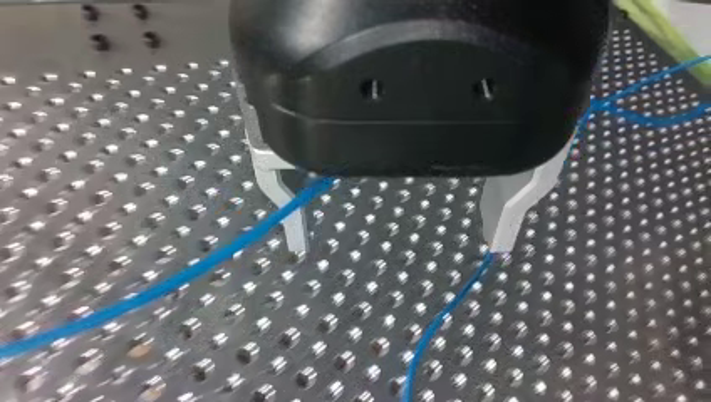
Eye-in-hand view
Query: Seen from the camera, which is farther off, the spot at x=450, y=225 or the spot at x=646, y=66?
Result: Farther: the spot at x=646, y=66
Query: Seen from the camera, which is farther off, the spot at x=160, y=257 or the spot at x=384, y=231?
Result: Farther: the spot at x=384, y=231
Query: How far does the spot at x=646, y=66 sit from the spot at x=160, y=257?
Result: It's about 49.5 centimetres.
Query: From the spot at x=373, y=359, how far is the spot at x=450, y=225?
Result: Approximately 10.3 centimetres.
